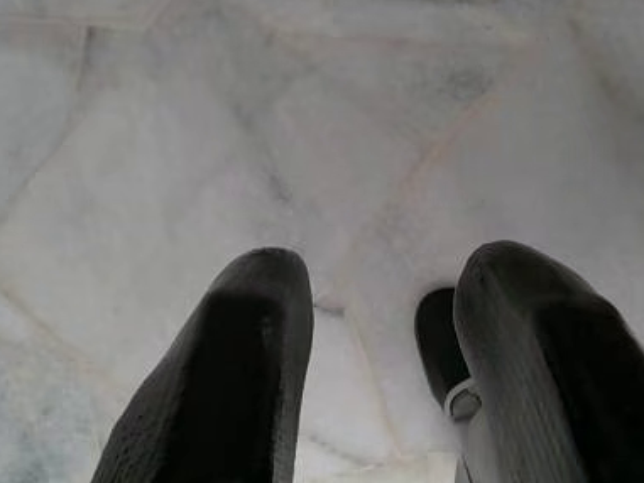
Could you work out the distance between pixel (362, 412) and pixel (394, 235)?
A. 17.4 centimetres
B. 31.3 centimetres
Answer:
A
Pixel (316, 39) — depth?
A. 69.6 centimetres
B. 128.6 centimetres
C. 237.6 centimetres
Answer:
A
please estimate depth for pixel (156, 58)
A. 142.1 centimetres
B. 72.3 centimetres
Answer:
B
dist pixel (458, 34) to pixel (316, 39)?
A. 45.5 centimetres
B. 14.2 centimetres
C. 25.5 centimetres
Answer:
B
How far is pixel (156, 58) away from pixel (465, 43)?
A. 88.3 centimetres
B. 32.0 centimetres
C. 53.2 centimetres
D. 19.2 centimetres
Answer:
B
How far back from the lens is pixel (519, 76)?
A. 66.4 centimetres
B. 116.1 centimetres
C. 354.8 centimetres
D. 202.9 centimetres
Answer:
A
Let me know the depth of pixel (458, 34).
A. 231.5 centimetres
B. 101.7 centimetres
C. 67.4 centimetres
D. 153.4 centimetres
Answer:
C
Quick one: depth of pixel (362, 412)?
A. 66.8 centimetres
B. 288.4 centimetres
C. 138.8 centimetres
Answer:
A
